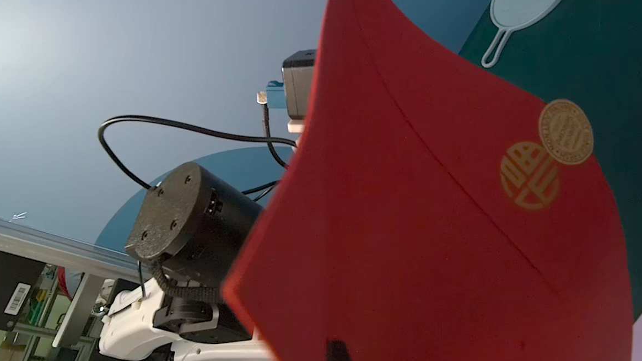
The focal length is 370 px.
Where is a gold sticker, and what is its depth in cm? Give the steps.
Position in the image: (529, 166)
Edges: (506, 152), (553, 200)
Span in pixels = sqrt((553 - 506)**2 + (200 - 152)**2) = 67 px
True span ~ 2.5 cm
Distance = focal length * true span / span in pixels = 370 * 2.5 / 67 = 13.8 cm
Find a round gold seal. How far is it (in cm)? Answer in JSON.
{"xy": [566, 131], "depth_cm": 14.6}
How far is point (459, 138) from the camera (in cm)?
12.3
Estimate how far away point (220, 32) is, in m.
0.558
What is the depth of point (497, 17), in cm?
55.7
